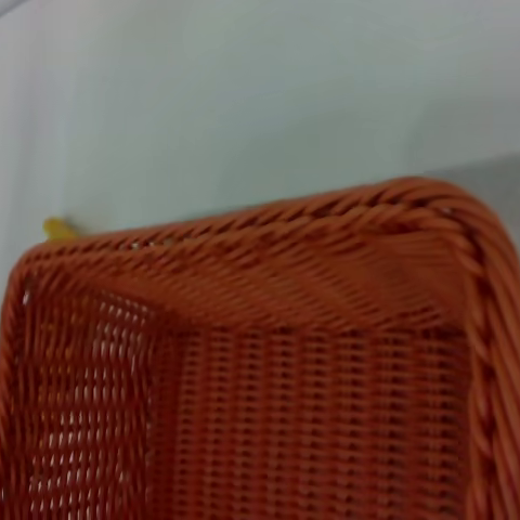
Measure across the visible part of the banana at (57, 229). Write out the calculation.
Real size ≈ 2.2 cm
Edges: (43, 229), (74, 229)
Apparent size = 74 − 43 = 31 px
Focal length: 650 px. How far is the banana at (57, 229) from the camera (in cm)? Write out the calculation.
Depth = focal length × real size / apparent size = 650 × 2.2 / 31 = 46.1 cm
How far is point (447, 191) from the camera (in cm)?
20.2
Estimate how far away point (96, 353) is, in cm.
35.1
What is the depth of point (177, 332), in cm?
37.9
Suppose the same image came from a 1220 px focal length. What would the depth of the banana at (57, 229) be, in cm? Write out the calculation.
Depth = focal length × real size / apparent size = 1220 × 2.2 / 31 = 86.6 cm
